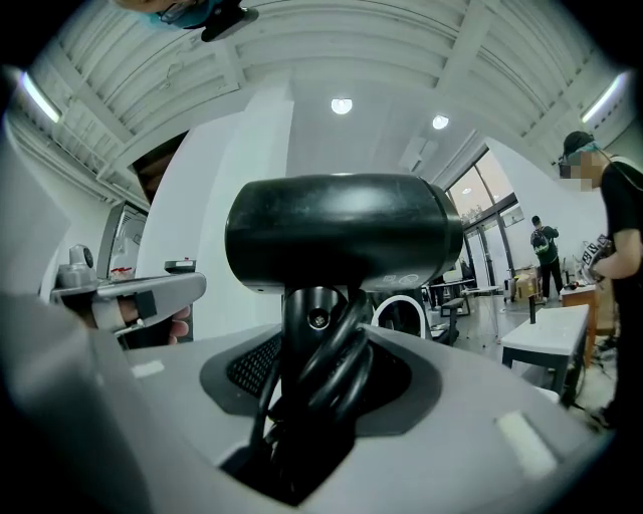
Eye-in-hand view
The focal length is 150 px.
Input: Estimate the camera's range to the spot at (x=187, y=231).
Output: ~91.1 cm
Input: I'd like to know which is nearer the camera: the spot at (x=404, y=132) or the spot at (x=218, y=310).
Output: the spot at (x=218, y=310)
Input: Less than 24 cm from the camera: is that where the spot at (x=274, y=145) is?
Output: nope
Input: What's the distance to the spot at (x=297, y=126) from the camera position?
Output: ~366.5 cm
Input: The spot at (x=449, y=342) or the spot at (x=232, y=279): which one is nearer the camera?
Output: the spot at (x=232, y=279)
